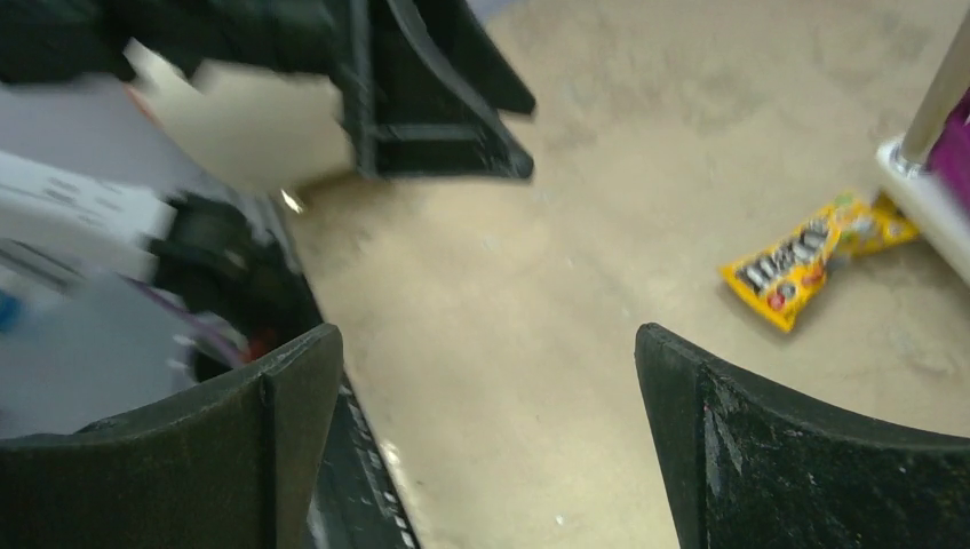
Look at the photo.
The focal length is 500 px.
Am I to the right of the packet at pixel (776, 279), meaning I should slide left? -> No.
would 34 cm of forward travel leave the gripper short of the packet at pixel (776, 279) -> No.
